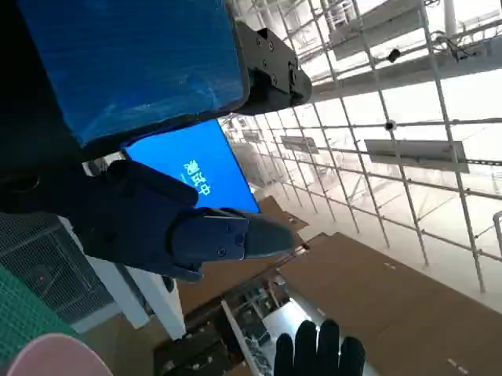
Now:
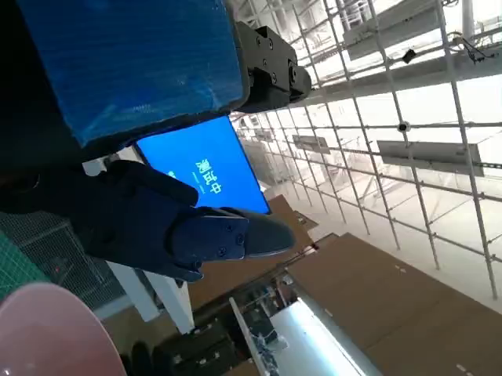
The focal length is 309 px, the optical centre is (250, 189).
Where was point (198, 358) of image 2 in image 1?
[191, 363]
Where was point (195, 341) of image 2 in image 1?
[188, 346]
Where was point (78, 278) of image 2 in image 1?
[63, 286]
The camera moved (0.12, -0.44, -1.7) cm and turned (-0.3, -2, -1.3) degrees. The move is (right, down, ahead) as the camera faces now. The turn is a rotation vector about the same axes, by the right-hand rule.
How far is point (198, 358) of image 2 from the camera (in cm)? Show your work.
Match in image 1: (191, 363)
Lens distortion: small
Without the rotation = (191, 363) rotated by (0.3, 2, 1.3) degrees = (198, 359)
Shift in y = 359 - 358 = 1 px, too small to triangulate
Estimated depth ~ 266.7 cm
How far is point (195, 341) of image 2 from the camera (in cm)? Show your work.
Match in image 1: (188, 346)
Lens distortion: small
Without the rotation = (188, 346) rotated by (0.3, 2, 1.3) degrees = (196, 342)
Shift in x = 196 - 195 = 1 px, too small to triangulate
Estimated depth ~ 289.0 cm
